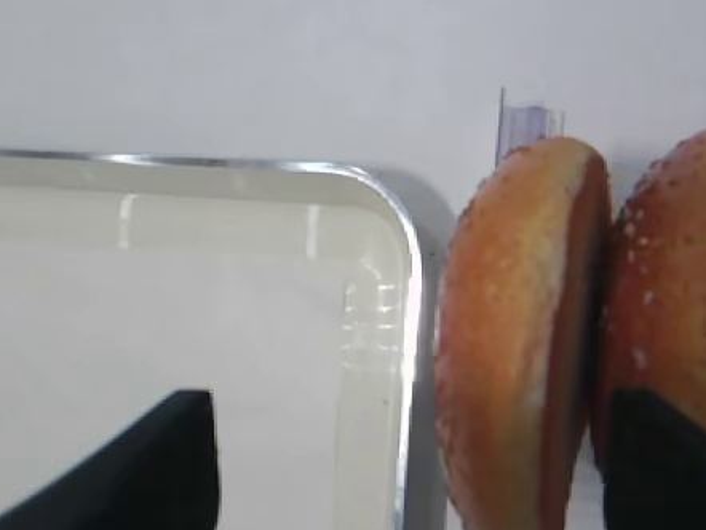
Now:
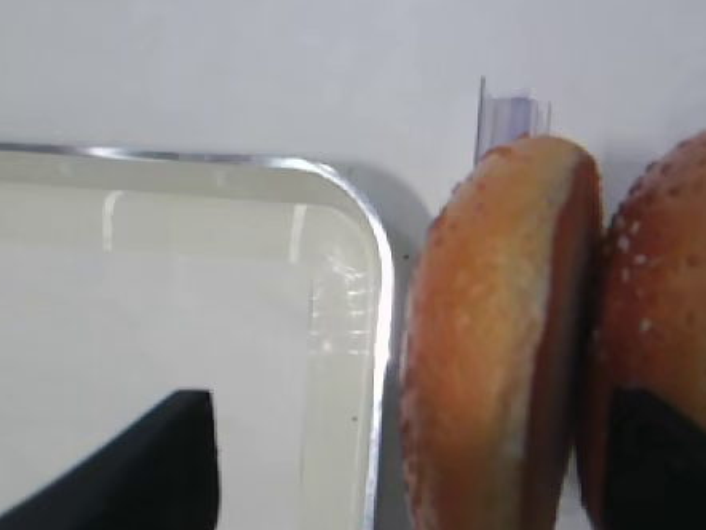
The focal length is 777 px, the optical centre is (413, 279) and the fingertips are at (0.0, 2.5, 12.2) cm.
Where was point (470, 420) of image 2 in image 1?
[498, 375]
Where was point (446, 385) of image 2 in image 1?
[476, 346]
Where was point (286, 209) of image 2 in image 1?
[305, 209]
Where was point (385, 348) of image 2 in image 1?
[413, 338]
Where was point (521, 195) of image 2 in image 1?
[541, 184]
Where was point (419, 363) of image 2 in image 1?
[451, 330]
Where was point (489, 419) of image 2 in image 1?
[514, 373]
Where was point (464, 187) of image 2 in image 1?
[489, 181]
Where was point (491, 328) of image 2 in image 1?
[515, 295]
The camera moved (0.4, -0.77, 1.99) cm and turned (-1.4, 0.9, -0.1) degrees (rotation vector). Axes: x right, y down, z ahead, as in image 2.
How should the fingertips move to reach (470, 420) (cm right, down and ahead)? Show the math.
In image 1: (498, 375)
Lens distortion: small
Corrected for the turn = (498, 375) rotated by (1.4, -0.9, 0.1) degrees = (485, 356)
Shift in y = 356 - 420 = -64 px
Pixels from centre = 356 - 279 = 77 px
Depth = (focal length * move down - pixels from centre * move ahead) / shift = (777 * (-0.77) - 77 * 1.99) / (-64) = (-598.29 - 153.23) / (-64) = -751.52 / (-64) = 11.7 cm
Right of the camera = (x - centre x) * depth / focal length = (470 - 413) * 11.7 / 777 = 0.9 cm
Down from the camera = (y - centre y) * depth / focal length = (420 - 279) * 11.7 / 777 = 2.1 cm
From the fingertips = (right, down, depth) - fingertips = (0.9, 2.1, 11.7) - (0.0, 2.5, 12.2) = (0.9, -0.4, -0.5) cm
Between the fingers? yes
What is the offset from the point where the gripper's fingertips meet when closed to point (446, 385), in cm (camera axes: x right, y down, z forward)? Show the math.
In image 1: (476, 346)
Lens distortion: small
Corrected for the turn = (476, 346) rotated by (1.4, -0.9, 0.1) degrees = (464, 327)
Shift in y = 327 - 385 = -58 px
Pixels from centre = 327 - 279 = 48 px
Depth = (focal length * move down - pixels from centre * move ahead) / shift = (777 * (-0.77) - 48 * 1.99) / (-58) = (-598.29 - 95.52) / (-58) = -693.81 / (-58) = 12.0 cm
Right of the camera = (x - centre x) * depth / focal length = (446 - 413) * 12.0 / 777 = 0.5 cm
Down from the camera = (y - centre y) * depth / focal length = (385 - 279) * 12.0 / 777 = 1.6 cm
From the fingertips = (right, down, depth) - fingertips = (0.5, 1.6, 12.0) - (0.0, 2.5, 12.2) = (0.5, -0.9, -0.2) cm
Between the fingers? yes
